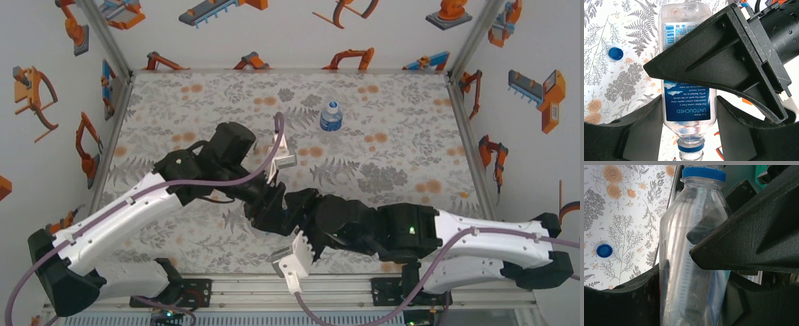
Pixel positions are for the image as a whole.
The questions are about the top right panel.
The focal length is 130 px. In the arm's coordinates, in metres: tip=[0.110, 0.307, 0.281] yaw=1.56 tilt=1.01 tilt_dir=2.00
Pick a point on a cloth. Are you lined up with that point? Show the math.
Cloth: pixel (634, 40)
Where the gripper would land if it went straight down: (588, 54)
Error right in the picture ≈ 0.114 m
Error up in the picture ≈ 0.011 m
Picture right, in the arm's axes = (cos(yaw), sin(yaw)) = (cos(1.56), sin(1.56)) = (0.011, 1.000)
Picture up, in the arm's axes = (-sin(yaw), cos(yaw)) = (-1.000, 0.011)
Move = error right × picture right + error up × picture up = 0.114 × (0.011, 1.000) + 0.011 × (-1.000, 0.011) = (-0.010, 0.114) m
Goal = tip + move = (0.110, 0.307) + (-0.010, 0.114) = (0.100, 0.421) m
Length of the move = √((-0.010)² + 0.114²) = 0.114 m
Lined up (within 0.02 m)? 0.114 ≥ 0.02, so no
